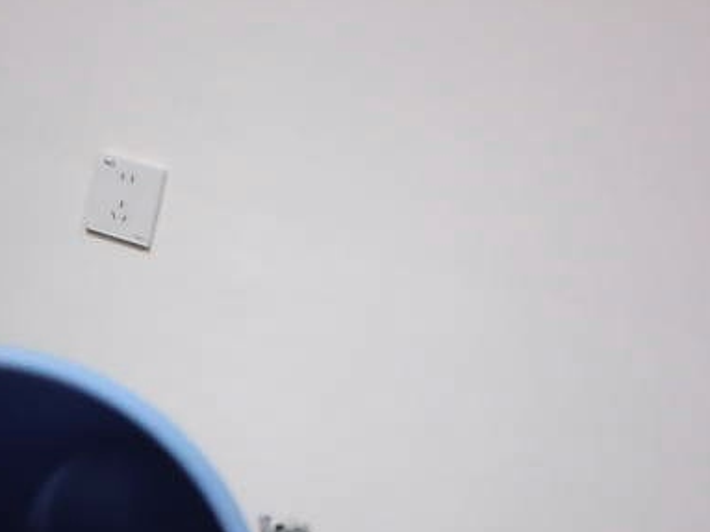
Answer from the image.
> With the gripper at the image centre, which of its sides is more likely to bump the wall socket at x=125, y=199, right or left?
Left.
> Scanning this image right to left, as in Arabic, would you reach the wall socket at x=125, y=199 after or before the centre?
After.
